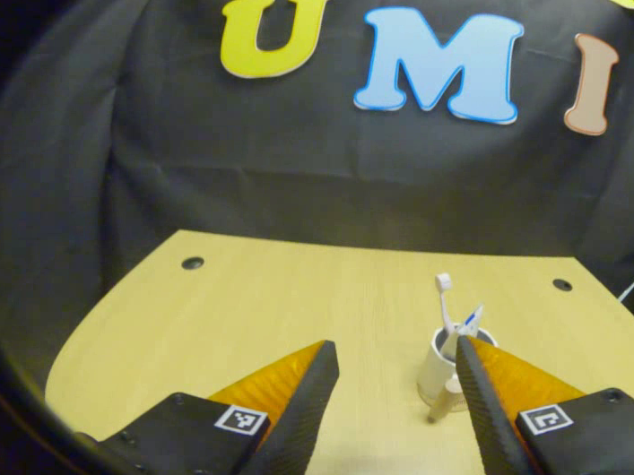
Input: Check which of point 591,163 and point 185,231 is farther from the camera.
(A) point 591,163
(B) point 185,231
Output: B
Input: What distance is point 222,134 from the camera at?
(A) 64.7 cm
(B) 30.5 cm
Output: A
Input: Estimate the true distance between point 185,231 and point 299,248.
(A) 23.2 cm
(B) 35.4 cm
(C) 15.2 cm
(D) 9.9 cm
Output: B
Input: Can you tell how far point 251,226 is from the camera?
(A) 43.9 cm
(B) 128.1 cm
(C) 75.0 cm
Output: C
